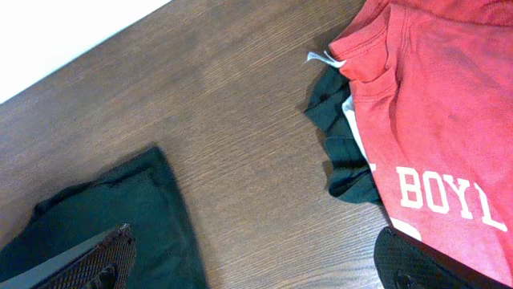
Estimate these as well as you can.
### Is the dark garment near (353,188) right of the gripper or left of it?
right

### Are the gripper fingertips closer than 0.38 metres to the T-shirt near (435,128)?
yes

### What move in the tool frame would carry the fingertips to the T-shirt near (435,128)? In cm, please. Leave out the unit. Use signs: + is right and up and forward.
(18.4, -2.4, 17.7)

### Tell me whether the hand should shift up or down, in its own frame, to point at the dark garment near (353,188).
down

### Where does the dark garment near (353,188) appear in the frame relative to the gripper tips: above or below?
above

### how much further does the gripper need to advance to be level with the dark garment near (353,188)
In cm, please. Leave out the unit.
16.9

